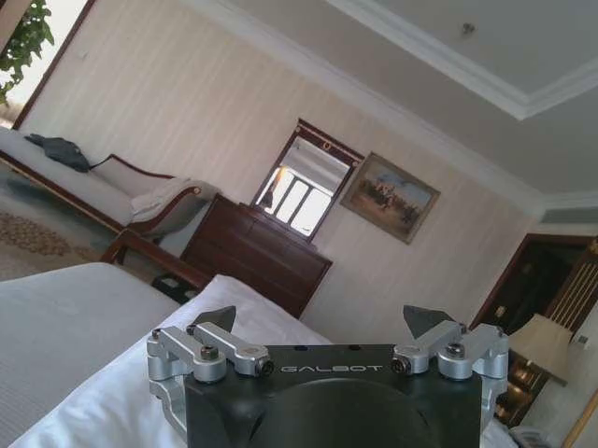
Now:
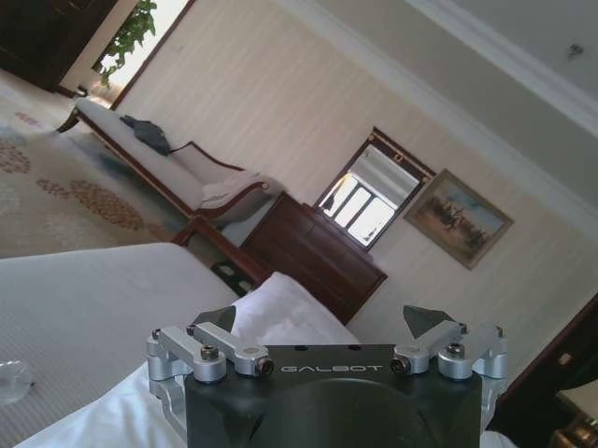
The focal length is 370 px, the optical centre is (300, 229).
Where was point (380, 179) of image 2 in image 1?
[314, 169]
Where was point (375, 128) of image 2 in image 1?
[300, 119]
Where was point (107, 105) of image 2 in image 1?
[9, 125]
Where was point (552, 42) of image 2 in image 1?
[447, 23]
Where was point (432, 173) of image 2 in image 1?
[360, 157]
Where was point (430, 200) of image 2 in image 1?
[362, 183]
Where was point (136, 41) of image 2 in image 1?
[33, 52]
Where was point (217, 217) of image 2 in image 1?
[151, 229]
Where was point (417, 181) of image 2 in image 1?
[347, 166]
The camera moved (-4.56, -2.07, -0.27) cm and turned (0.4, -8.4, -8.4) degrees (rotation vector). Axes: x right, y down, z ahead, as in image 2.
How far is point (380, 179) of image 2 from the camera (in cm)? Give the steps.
Match in image 1: (314, 169)
Lens distortion: small
Without the rotation = (314, 169) rotated by (-0.4, 8.4, 8.4) degrees = (377, 177)
Shift in x = 377 - 380 = -3 px, too small to triangulate
Depth by eye ≈ 355.2 cm
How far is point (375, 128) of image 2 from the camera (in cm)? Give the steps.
Match in image 1: (300, 119)
Lens distortion: small
Without the rotation = (300, 119) rotated by (-0.4, 8.4, 8.4) degrees = (371, 125)
Shift in x = 371 - 375 = -4 px, too small to triangulate
Depth by eye ≈ 351.5 cm
